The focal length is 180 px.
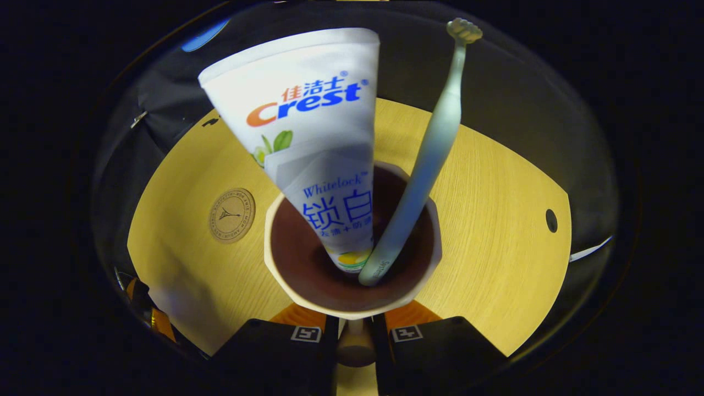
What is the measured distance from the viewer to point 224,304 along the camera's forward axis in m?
0.149

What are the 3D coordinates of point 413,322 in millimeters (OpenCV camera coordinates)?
(31, 70, 67)

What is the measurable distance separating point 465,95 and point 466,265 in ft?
0.954

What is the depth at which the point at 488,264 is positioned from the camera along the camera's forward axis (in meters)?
0.154

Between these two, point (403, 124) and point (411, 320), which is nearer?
point (411, 320)

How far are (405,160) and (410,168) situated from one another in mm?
15

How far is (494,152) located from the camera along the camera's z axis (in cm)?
22.7

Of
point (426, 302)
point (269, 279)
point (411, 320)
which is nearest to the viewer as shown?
point (411, 320)

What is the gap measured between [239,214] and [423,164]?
0.764 ft

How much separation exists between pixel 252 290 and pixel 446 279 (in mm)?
221

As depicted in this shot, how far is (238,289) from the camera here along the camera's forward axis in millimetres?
160

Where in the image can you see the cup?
(286,286)

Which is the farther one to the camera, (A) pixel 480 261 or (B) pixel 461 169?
(B) pixel 461 169

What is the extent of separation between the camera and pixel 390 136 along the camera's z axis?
0.820ft

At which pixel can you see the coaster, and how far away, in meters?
(231, 215), 0.206 meters

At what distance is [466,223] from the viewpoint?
0.595 ft

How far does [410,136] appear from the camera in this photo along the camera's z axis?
0.248 meters

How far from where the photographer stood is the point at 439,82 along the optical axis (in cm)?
19.9

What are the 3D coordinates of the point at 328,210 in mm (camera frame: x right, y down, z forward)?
(-8, 3, 61)
